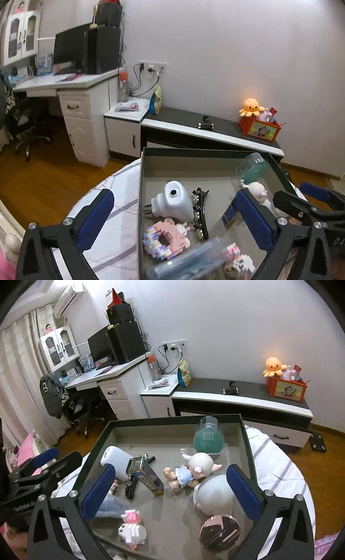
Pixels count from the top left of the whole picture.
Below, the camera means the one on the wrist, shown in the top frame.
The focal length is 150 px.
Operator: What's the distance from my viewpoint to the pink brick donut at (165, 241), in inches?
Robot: 6.1 in or so.
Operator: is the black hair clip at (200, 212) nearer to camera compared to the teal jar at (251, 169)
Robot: yes
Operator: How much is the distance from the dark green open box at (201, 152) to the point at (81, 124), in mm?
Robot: approx 968 mm
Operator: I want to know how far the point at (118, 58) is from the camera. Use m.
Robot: 1.043 m.
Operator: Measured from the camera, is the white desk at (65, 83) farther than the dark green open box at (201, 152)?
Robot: yes
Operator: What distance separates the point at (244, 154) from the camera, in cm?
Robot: It's 28.4 cm away.
